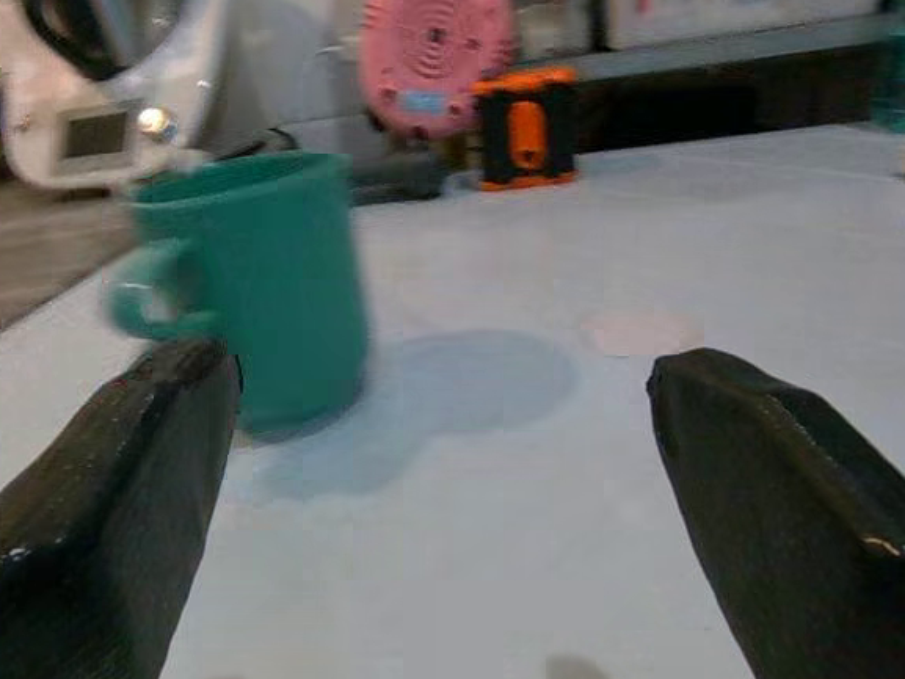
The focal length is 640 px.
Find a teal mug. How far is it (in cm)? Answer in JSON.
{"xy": [248, 248], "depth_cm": 20.8}
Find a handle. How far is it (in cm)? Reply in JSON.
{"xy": [149, 267], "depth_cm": 19.3}
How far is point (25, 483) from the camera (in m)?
0.063
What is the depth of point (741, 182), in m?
0.458
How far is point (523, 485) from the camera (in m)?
0.208
